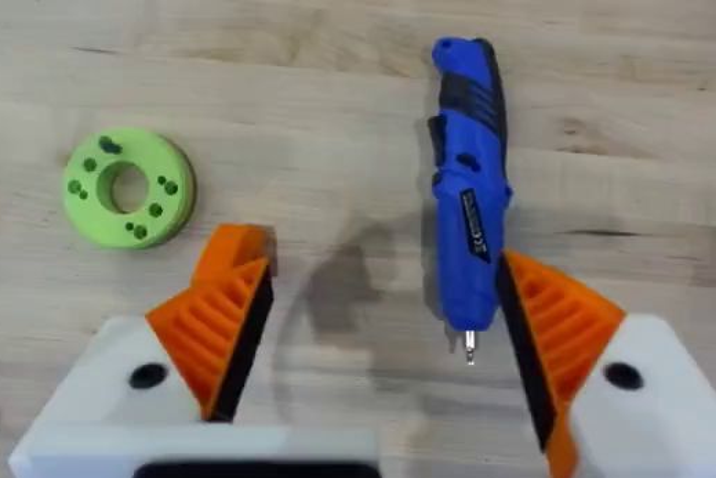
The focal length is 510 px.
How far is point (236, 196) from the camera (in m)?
0.38
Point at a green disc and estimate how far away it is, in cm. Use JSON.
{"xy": [124, 147], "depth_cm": 36.1}
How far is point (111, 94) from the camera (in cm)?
38.2
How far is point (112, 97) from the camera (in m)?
0.38
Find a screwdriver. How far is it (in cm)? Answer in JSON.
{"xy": [468, 126], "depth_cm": 34.4}
